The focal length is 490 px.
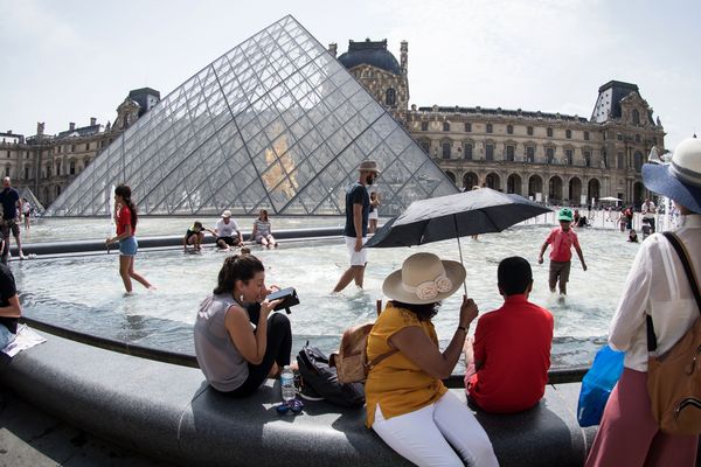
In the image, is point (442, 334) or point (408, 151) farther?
point (408, 151)

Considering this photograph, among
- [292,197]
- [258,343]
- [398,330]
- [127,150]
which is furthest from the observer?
[127,150]

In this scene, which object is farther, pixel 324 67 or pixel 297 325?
pixel 324 67

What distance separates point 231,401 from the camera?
2066 millimetres

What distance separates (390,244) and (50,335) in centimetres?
207

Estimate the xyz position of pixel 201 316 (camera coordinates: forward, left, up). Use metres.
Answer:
(2.10, 0.63, -0.36)

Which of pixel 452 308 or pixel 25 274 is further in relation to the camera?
pixel 25 274

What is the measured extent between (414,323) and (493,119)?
2271 inches

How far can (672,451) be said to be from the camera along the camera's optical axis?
143 cm

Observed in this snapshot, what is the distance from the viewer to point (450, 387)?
237cm

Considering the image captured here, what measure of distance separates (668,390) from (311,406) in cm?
129

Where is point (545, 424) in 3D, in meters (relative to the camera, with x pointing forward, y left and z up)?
(1.88, -0.74, -0.73)

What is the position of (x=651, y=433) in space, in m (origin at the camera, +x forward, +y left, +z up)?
(1.40, -0.86, -0.57)

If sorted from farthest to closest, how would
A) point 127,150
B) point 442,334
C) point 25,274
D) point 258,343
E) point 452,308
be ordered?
point 127,150 > point 25,274 > point 452,308 > point 442,334 > point 258,343

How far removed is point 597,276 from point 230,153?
12.1 meters

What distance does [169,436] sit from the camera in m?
1.95

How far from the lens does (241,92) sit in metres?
17.9

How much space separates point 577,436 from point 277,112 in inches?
628

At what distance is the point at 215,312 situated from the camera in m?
2.06

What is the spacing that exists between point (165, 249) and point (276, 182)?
251 inches

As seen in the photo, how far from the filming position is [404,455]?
170 cm

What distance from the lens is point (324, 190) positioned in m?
14.6

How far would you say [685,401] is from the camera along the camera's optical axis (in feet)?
4.36
